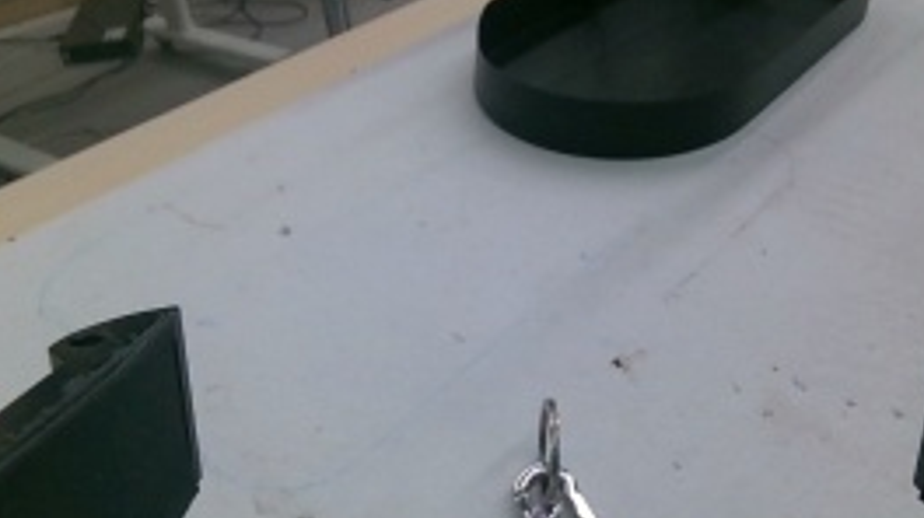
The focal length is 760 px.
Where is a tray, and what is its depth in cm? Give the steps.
Pixel: (645, 43)
Opposite edges: (481, 36), (841, 36)
Size in pixels = 841 - 481 = 360 px
True size ~ 19.7 cm
Depth = focal length * true size / size in pixels = 760 * 19.7 / 360 = 41.6 cm
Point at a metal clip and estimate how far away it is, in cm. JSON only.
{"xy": [547, 498], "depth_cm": 21.9}
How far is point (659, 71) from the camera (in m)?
0.413
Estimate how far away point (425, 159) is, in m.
0.362
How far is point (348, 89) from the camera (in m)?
0.420
